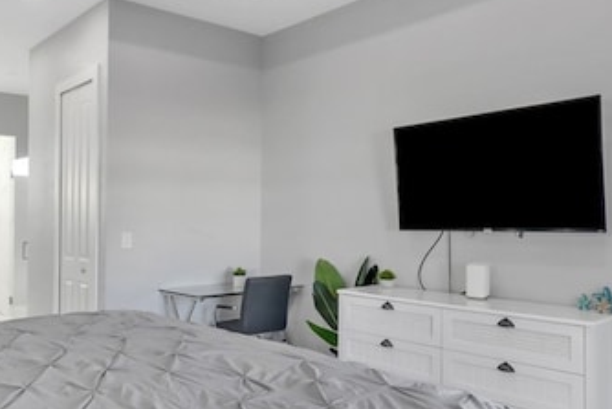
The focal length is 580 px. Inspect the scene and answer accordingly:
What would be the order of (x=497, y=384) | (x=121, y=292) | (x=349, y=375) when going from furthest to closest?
(x=121, y=292), (x=497, y=384), (x=349, y=375)

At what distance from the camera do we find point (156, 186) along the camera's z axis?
168 inches

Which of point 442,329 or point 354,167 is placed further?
point 354,167

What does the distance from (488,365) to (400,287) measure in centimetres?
101

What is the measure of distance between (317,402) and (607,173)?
2433 millimetres

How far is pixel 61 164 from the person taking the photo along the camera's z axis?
4.63 meters

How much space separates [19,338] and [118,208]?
2307 millimetres

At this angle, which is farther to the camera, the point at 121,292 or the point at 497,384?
the point at 121,292

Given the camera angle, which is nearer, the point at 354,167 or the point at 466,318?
the point at 466,318

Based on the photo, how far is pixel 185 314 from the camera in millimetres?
4232

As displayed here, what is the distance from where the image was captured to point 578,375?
276 cm

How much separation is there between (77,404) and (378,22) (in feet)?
12.0

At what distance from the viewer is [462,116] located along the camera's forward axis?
3.77 metres

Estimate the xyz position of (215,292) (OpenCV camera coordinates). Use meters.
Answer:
(-0.69, 0.66, 4.24)

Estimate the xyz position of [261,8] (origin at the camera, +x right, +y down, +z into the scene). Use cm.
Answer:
(-36, -146, 443)

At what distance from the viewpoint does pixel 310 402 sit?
1.33 meters

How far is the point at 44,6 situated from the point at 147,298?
2.34 meters

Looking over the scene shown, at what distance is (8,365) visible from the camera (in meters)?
1.47

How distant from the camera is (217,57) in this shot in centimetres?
475

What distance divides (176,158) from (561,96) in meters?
2.58

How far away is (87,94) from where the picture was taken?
434 cm

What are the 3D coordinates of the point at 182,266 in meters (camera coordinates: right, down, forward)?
(-0.98, 0.49, 4.38)

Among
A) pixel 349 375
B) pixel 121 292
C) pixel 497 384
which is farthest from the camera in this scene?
pixel 121 292
